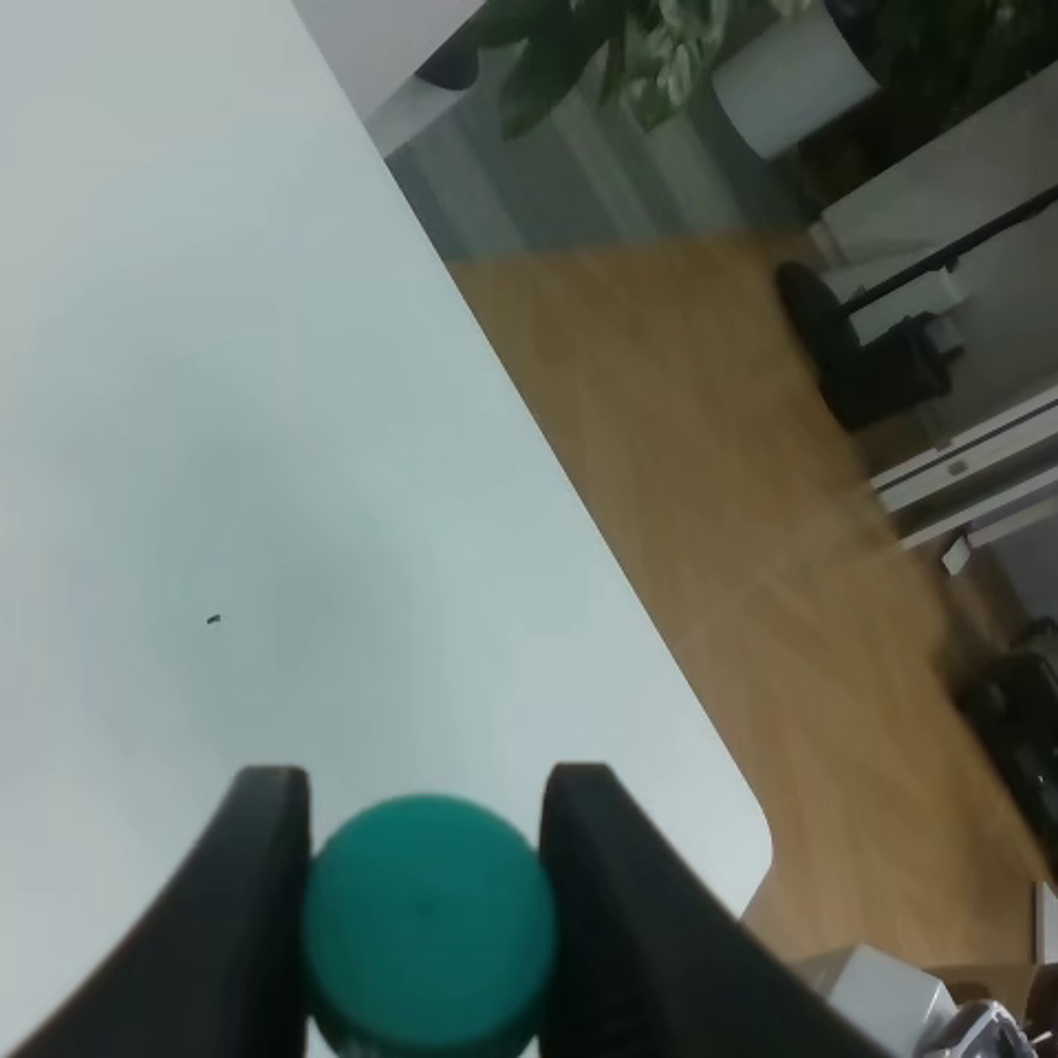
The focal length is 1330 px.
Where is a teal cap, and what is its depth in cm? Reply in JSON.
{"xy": [428, 920], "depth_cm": 10.5}
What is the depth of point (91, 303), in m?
0.514
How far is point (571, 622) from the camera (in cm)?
67.9
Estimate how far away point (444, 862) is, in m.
0.108
